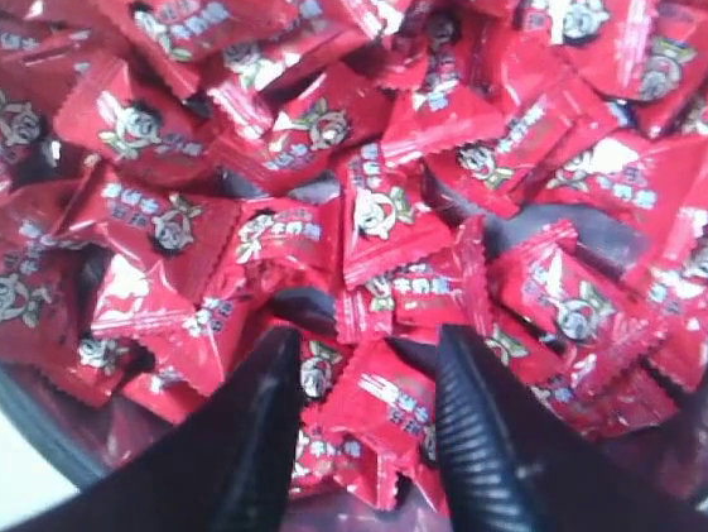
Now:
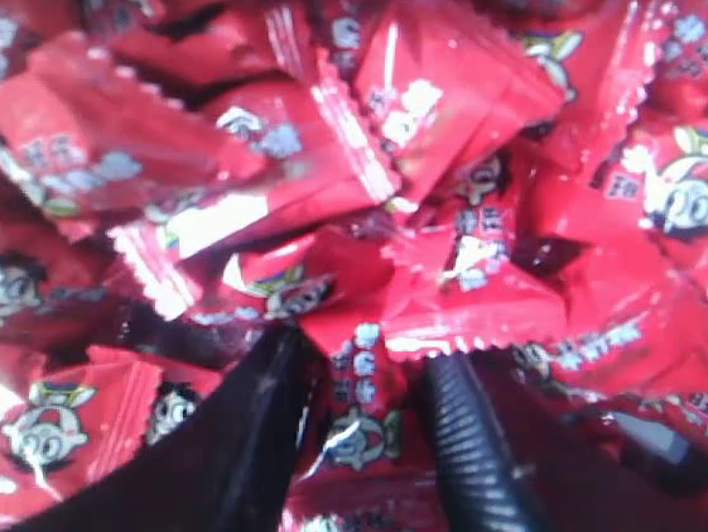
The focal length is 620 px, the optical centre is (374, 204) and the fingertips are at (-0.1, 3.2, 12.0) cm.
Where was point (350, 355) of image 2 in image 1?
[359, 163]
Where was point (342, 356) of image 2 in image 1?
[353, 163]
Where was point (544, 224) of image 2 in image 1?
[487, 65]
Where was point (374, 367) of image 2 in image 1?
[379, 169]
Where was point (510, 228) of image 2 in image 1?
[461, 68]
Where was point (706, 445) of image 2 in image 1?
[613, 201]
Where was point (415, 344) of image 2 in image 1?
[405, 153]
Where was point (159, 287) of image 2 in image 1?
[241, 120]
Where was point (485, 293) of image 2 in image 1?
[447, 111]
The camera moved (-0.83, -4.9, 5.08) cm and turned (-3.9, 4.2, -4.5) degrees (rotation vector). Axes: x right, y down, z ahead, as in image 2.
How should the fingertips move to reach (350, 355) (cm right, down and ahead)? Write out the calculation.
Match in image 1: (359, 163)
Lens distortion: small
Corrected for the turn = (359, 163) rotated by (3.9, -4.2, 4.5) degrees = (318, 117)
Parallax in y = 117 - 355 = -238 px
Pixels from centre = 117 - 204 = -87 px
Depth = (focal length * move down - pixels from centre * move ahead) / parallax = (620 * (-4.9) - (-87) * 5.08) / (-238) = (-3038 - (-441.96)) / (-238) = -2596.04 / (-238) = 10.9 cm
Right of the camera = (x - centre x) * depth / focal length = (350 - 374) * 10.9 / 620 = -0.4 cm
Down from the camera = (y - centre y) * depth / focal length = (355 - 204) * 10.9 / 620 = 2.7 cm
Offset = (right, down, depth) - fingertips = (-0.4, 2.7, 10.9) - (-0.1, 3.2, 12.0) = (-0.3, -0.5, -1.1) cm
If I closed now, would that point be between the fingertips? yes
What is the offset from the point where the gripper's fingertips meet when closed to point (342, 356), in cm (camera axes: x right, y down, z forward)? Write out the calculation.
Match in image 1: (353, 163)
Lens distortion: small
Corrected for the turn = (353, 163) rotated by (3.9, -4.2, 4.5) degrees = (312, 117)
Parallax in y = 117 - 356 = -239 px
Pixels from centre = 117 - 204 = -87 px
Depth = (focal length * move down - pixels from centre * move ahead) / parallax = (620 * (-4.9) - (-87) * 5.08) / (-239) = (-3038 - (-441.96)) / (-239) = -2596.04 / (-239) = 10.9 cm
Right of the camera = (x - centre x) * depth / focal length = (342 - 374) * 10.9 / 620 = -0.6 cm
Down from the camera = (y - centre y) * depth / focal length = (356 - 204) * 10.9 / 620 = 2.7 cm
Offset = (right, down, depth) - fingertips = (-0.6, 2.7, 10.9) - (-0.1, 3.2, 12.0) = (-0.5, -0.5, -1.1) cm
If I closed now, would that point be between the fingertips? yes
